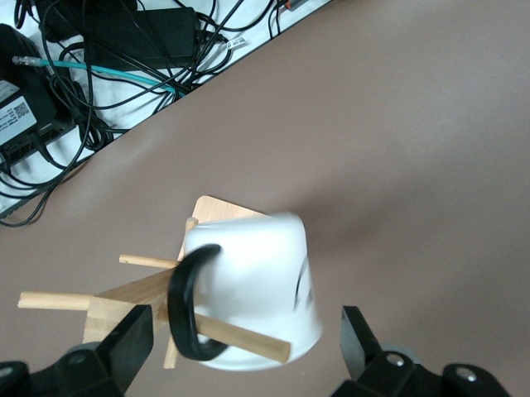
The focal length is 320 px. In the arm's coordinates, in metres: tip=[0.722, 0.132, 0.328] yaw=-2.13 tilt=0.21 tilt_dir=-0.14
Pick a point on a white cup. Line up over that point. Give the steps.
White cup: at (252, 287)
Spot straight below the gripper: (256, 308)
Error right in the image ≈ -0.003 m
Error up in the image ≈ 0.012 m
Image right, in the arm's axes = (cos(yaw), sin(yaw)) = (cos(-2.13), sin(-2.13)) = (-0.531, -0.848)
Image up, in the arm's axes = (-sin(yaw), cos(yaw)) = (0.848, -0.531)
Move = error right * image right + error up * image up = -0.003 * (-0.531, -0.848) + 0.012 * (0.848, -0.531) = (0.012, -0.004) m
Goal = tip + move = (0.722, 0.132) + (0.012, -0.004) = (0.734, 0.128) m
Distance to move = sqrt(0.012^2 + (-0.004)^2) = 0.013 m
Lined up already (within 0.02 m)? 0.013 < 0.02, so yes
